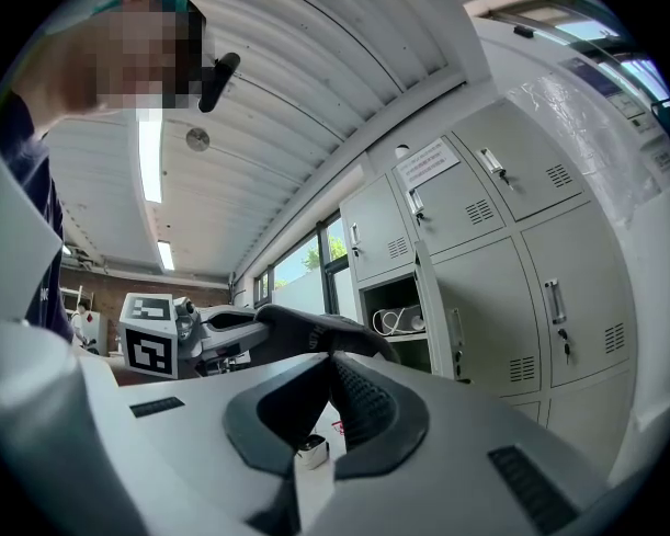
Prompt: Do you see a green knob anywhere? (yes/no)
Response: no

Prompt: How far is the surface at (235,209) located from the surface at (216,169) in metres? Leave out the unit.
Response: 0.72

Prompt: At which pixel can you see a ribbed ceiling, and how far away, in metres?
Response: (299,133), 1.33 m

